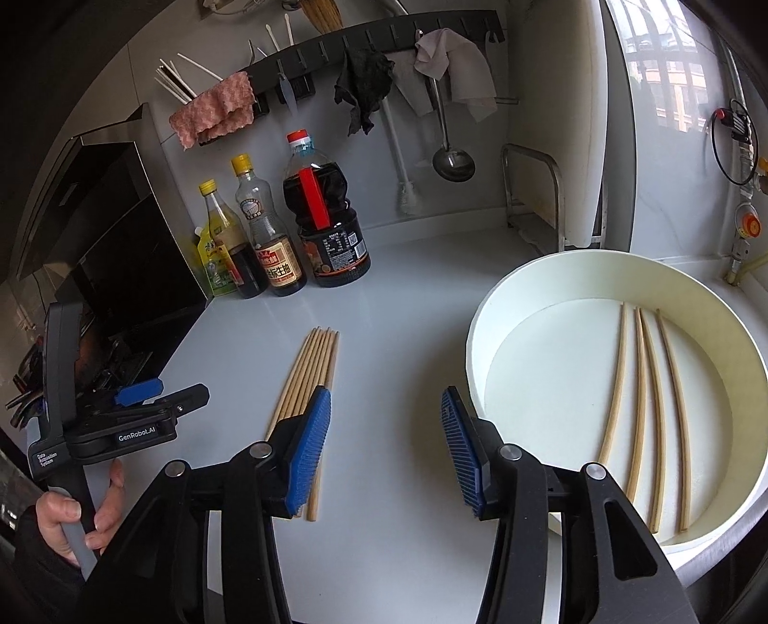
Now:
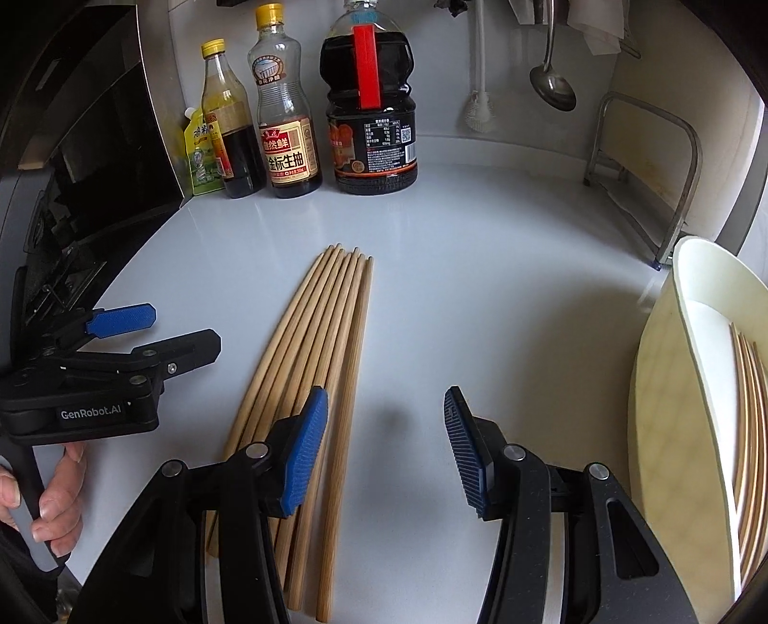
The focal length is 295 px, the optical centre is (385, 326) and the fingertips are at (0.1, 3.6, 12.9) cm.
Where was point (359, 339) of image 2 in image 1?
[330, 387]
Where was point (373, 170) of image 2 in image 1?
[336, 269]
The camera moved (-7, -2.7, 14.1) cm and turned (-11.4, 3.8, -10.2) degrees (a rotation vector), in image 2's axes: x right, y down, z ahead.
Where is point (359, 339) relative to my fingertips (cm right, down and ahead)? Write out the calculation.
Match in image 1: (330, 387)
Lens distortion: small
Corrected for the turn = (330, 387) rotated by (11.4, -3.8, 10.2) degrees = (306, 316)
Disparity in x = 306 − 359 = -53 px
Pixels from centre = 306 − 385 = -79 px
Depth = (focal length × move right − pixels from centre × move ahead) / disparity = (295 × (-7) − (-79) × 14.1) / (-53) = (-2065 − (-1113.9)) / (-53) = -951.1 / (-53) = 17.9 cm
Right of the camera = (x − centre x) × depth / focal length = (359 − 385) × 17.9 / 295 = -1.6 cm
Down from the camera = (y − centre y) × depth / focal length = (339 − 326) × 17.9 / 295 = 0.8 cm
Offset = (right, down, depth) − fingertips = (-1.6, 0.8, 17.9) − (0.1, 3.6, 12.9) = (-1.7, -2.8, 5.0) cm
Between the fingers? no
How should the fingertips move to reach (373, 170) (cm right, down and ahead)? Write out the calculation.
Match in image 1: (336, 269)
Lens distortion: large, but it mostly cancels out here
Corrected for the turn = (336, 269) rotated by (11.4, -3.8, 10.2) degrees = (329, 193)
Disparity in x = 329 − 373 = -44 px
Pixels from centre = 329 − 385 = -56 px
Depth = (focal length × move right − pixels from centre × move ahead) / disparity = (295 × (-7) − (-56) × 14.1) / (-44) = (-2065 − (-789.6)) / (-44) = -1275.4 / (-44) = 29.0 cm
Right of the camera ≈ -1.3 cm
Down from the camera ≈ -17.2 cm
Offset = (right, down, depth) − fingertips = (-1.3, -17.2, 29.0) − (0.1, 3.6, 12.9) = (-1.4, -20.8, 16.1) cm
Between the fingers? no
